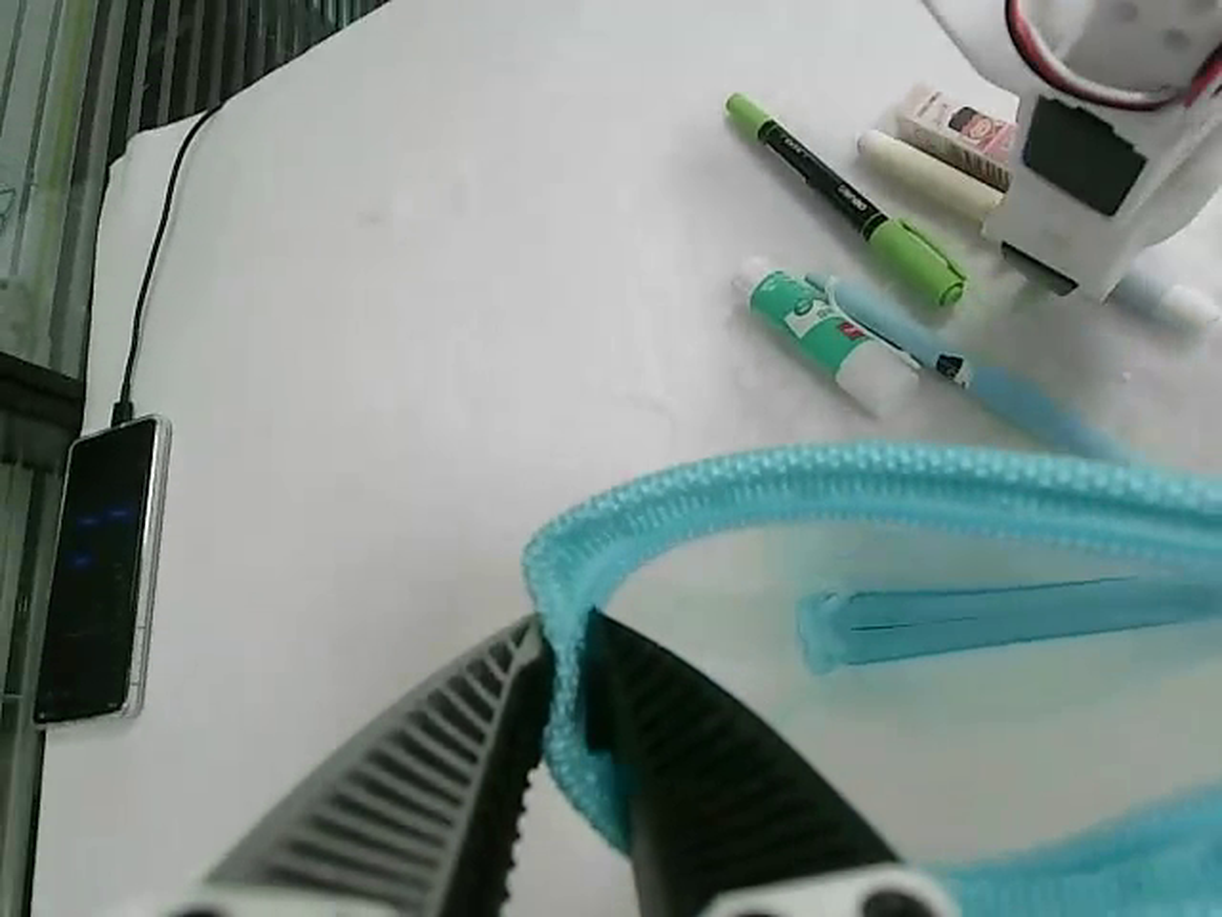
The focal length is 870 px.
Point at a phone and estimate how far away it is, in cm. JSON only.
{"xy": [96, 562], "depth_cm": 36.2}
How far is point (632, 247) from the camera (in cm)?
29.7
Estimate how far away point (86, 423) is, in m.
0.376
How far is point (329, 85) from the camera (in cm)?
34.3
